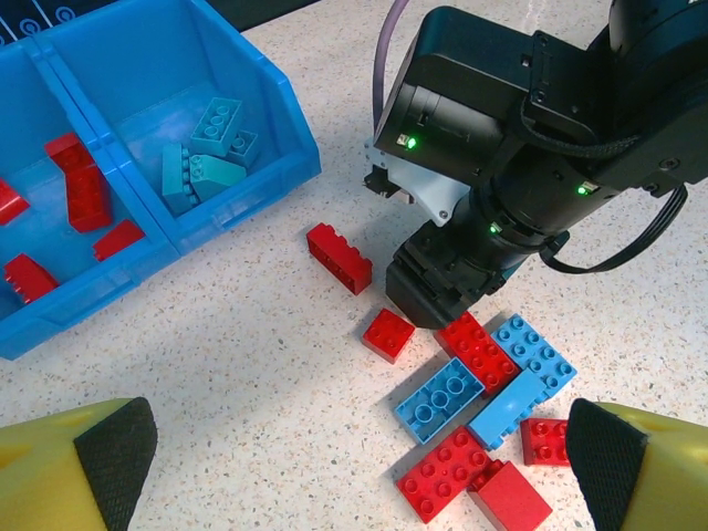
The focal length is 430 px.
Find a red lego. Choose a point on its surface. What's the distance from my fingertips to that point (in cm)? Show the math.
Where the fingertips would meet: pixel (359, 423), depth ≈ 9.3 cm
Red lego: pixel (444, 475), depth ≈ 29.5 cm
Ahead = object depth - fingertip depth = 29.5 - 9.3 = 20.2 cm
Right of the fingertips ≈ 6.1 cm
Down from the fingertips ≈ 11.1 cm
Straight-line distance = √(ahead² + right² + down²) = √(20.2² + 6.1² + 11.1²) = 23.8 cm
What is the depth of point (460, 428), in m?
0.309
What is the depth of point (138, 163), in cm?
45.9
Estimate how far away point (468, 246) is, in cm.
27.1
